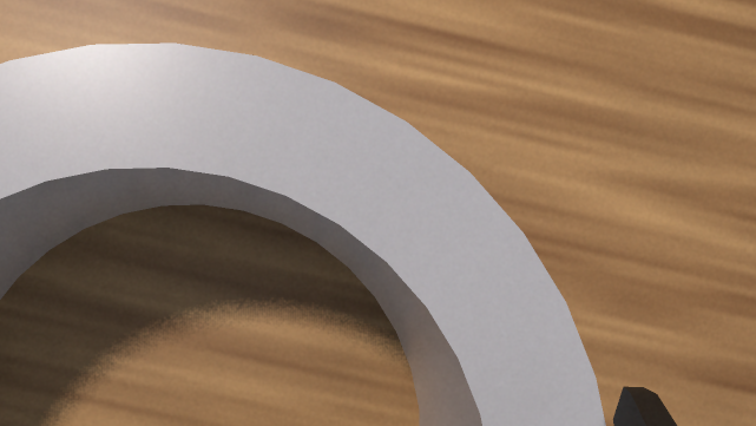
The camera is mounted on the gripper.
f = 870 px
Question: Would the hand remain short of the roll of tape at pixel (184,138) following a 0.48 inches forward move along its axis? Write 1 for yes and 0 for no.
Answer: 1

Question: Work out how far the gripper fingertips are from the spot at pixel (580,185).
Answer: The spot at pixel (580,185) is located 3.4 inches from the end effector's fingertips.

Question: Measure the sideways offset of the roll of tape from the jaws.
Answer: The lateral shift required before the jaws line up with the roll of tape is 0.2 inches left.

